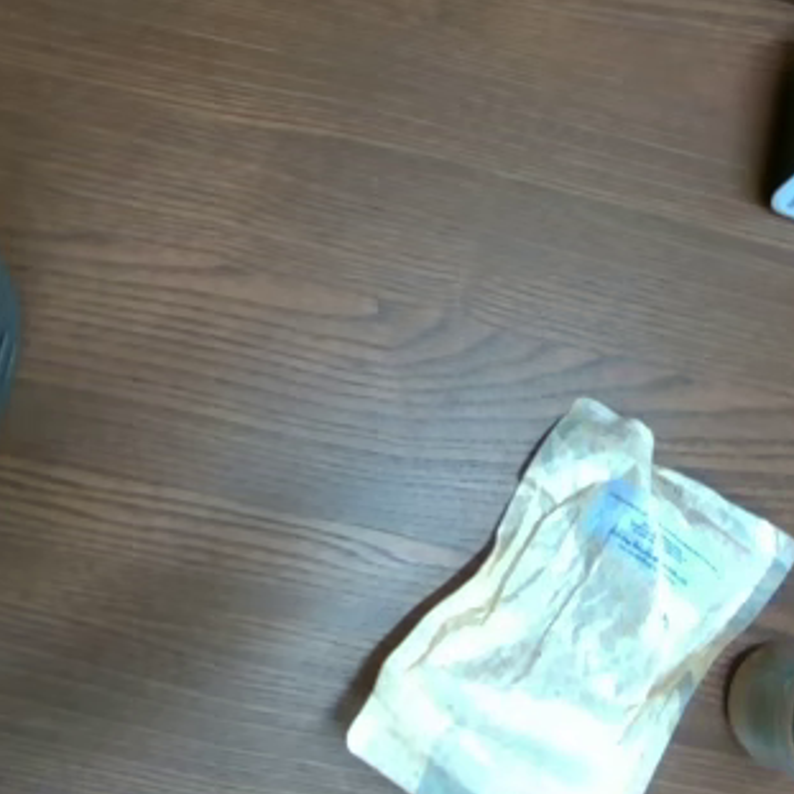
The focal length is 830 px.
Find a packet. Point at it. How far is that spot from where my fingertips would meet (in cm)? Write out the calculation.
Where the fingertips would meet: at (373, 704), depth ≈ 9.5 cm
Packet: at (516, 718), depth ≈ 41.2 cm
Forward = object depth − fingertip depth = 41.2 − 9.5 = 31.7 cm
Right of the fingertips ≈ 6.8 cm
Down from the fingertips ≈ 11.9 cm
Distance = √(forward² + right² + down²) = √(31.7² + 6.8² + 11.9²) = 34.5 cm
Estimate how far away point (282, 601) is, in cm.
42.7
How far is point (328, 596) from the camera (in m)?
0.431
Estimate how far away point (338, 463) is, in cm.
44.1
